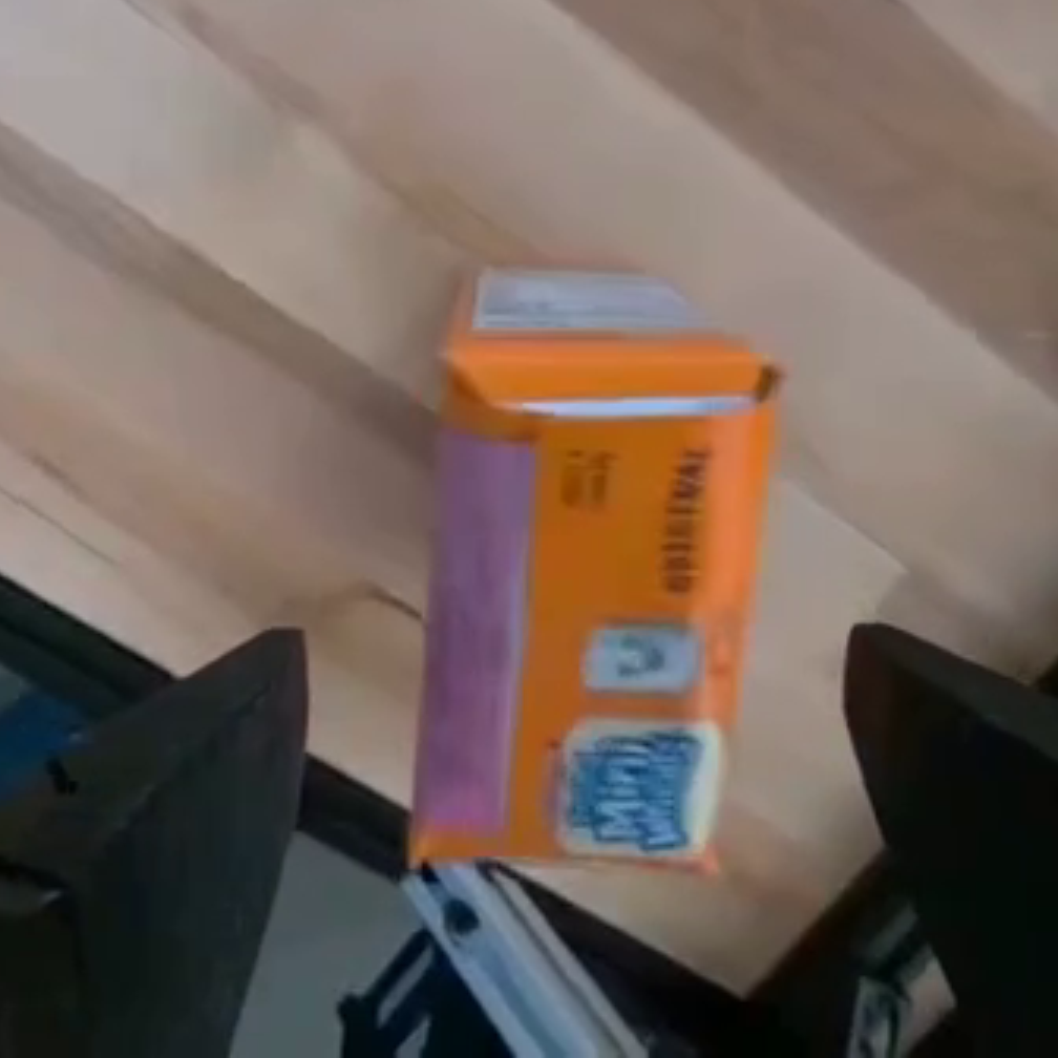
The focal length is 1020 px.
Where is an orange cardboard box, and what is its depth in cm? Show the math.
Position in the image: (590, 606)
Edge pixels: (432, 562), (750, 585)
Size in the image = sqrt((750 - 432)**2 + (585 - 562)**2) = 319 px
Real size ~ 4.0 cm
Depth = focal length * real size / size in the image = 1020 * 4.0 / 319 = 12.8 cm
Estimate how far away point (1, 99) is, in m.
0.221
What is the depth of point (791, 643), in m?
0.265
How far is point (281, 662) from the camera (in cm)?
9.8
